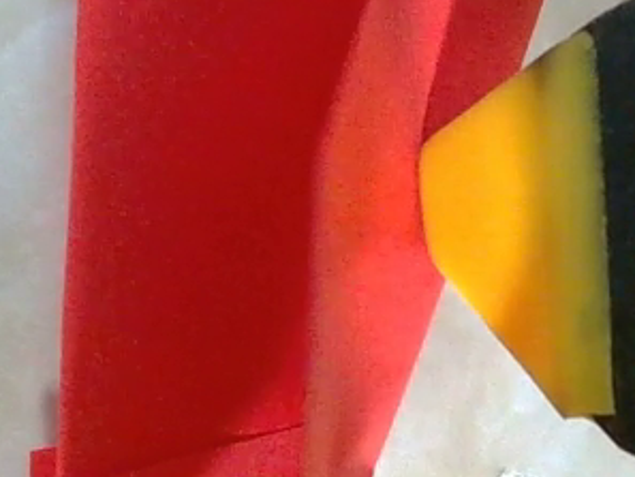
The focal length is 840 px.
> What's the camera depth reading for the paper @ (217, 84)?
about 10.1cm
> checking depth order, pixel (330, 242) or pixel (584, 411) nearer the camera?
pixel (584, 411)
> How far away from the viewer does pixel (268, 176) sit?
about 10.6cm
> how far apart pixel (105, 255) and pixel (537, 33)
about 8.1cm
> How far from pixel (268, 176) is the paper @ (217, 84)?
about 1.3cm
> Checking: how far is pixel (249, 82) from my camera right now?
about 10.3cm
> Is pixel (105, 255) out past 4cm from the camera? Answer yes or no.
yes
> Checking: how far is pixel (537, 33) from my camera right now?
about 13.7cm
